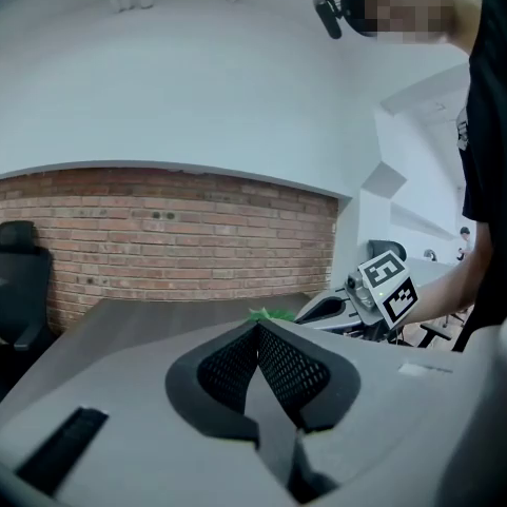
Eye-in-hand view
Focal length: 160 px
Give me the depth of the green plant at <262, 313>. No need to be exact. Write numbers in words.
four hundred ninety-one millimetres
